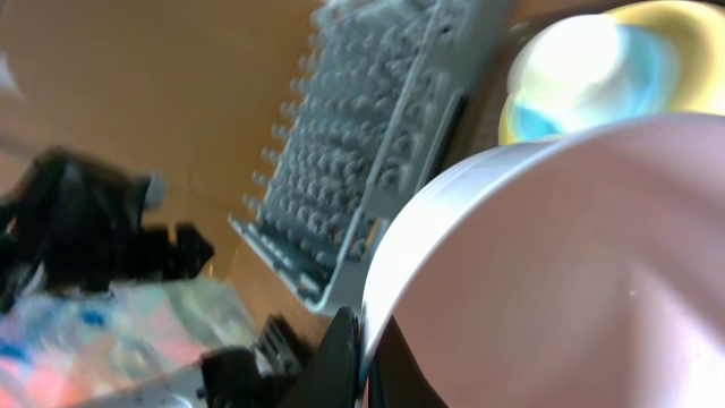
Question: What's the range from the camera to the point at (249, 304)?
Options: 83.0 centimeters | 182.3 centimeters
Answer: 83.0 centimeters

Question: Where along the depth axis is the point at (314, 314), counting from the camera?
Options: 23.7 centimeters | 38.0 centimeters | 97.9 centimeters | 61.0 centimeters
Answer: 61.0 centimeters

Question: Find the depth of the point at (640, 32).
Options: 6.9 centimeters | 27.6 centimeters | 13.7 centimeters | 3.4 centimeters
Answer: 27.6 centimeters

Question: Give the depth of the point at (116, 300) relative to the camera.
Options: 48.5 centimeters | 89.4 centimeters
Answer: 89.4 centimeters

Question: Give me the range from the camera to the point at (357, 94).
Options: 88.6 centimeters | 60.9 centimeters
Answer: 60.9 centimeters

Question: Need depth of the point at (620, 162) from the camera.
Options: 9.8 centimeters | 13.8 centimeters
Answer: 9.8 centimeters

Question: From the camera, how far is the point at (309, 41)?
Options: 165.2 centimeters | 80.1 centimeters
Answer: 80.1 centimeters

